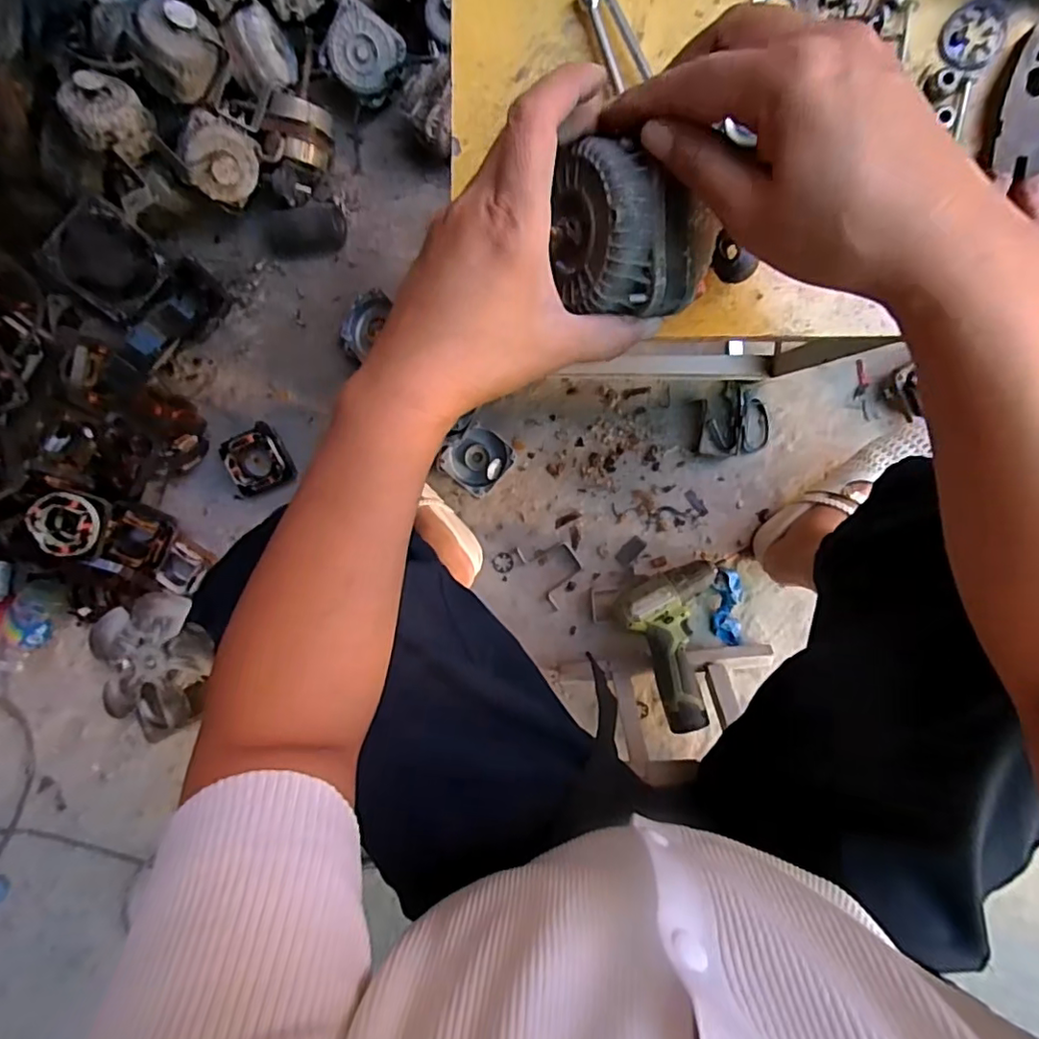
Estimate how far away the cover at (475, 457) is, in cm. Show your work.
Opposite edges: (450, 437), (500, 480)
Real size ≈ 8.9 cm
Apparent size = √((500 − 450)² + (480 − 437)²) = 66 px
Focal length ≈ 580 px
Distance = focal length × real size ÷ apparent size = 580 × 8.9 ÷ 66 = 78.2 cm
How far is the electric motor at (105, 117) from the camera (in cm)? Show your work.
Opposite edges: (71, 74), (147, 154)
Real size ≈ 12.3 cm
Apparent size = √((147 − 71)² + (154 − 74)²) = 110 px
Distance = focal length × real size ÷ apparent size = 580 × 12.3 ÷ 110 = 64.9 cm
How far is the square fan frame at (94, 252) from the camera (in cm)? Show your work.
Opposite edges: (58, 224), (152, 297)
Real size ≈ 15.1 cm
Apparent size = √((152 − 58)² + (297 − 224)²) = 119 px
Distance = focal length × real size ÷ apparent size = 580 × 15.1 ÷ 119 = 73.6 cm
